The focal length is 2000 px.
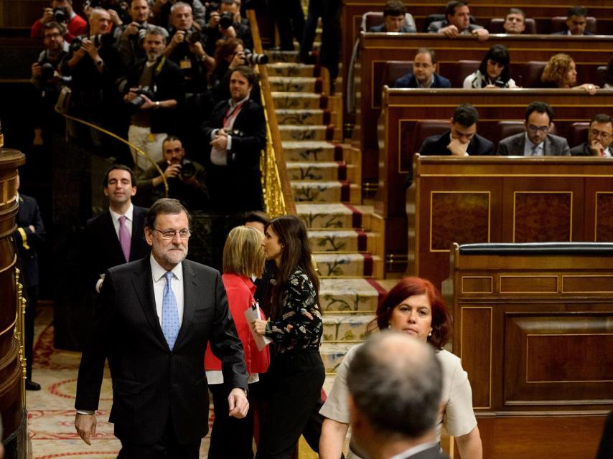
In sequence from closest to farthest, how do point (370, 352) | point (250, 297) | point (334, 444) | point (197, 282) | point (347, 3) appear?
point (370, 352)
point (334, 444)
point (197, 282)
point (250, 297)
point (347, 3)

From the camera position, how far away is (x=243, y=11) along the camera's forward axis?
19.2m

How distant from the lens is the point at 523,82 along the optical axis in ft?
46.4

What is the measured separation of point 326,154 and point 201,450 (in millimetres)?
4934

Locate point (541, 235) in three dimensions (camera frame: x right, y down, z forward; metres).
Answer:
(1.26, 0.03, 10.74)

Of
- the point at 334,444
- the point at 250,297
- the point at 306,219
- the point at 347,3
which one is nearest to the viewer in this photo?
the point at 334,444

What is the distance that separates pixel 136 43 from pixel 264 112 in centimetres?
198

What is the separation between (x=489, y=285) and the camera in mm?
8172

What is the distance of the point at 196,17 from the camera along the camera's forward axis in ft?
56.1

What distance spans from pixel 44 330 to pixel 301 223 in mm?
8703

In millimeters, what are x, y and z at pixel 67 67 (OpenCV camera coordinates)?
(-1776, -1204, 14875)

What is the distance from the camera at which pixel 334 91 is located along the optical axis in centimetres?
1591

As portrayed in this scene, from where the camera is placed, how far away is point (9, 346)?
7660mm

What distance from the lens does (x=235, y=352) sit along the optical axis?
6586 mm

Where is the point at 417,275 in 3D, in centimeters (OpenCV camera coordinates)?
(59, 24, 1061)

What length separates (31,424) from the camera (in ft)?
35.4

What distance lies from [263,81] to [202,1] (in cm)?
573

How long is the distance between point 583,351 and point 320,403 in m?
1.10

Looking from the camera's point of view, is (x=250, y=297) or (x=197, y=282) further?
(x=250, y=297)

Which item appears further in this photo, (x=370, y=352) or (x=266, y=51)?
(x=266, y=51)

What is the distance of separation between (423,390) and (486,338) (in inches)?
206

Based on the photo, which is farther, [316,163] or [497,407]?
[316,163]

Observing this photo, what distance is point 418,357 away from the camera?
299 cm
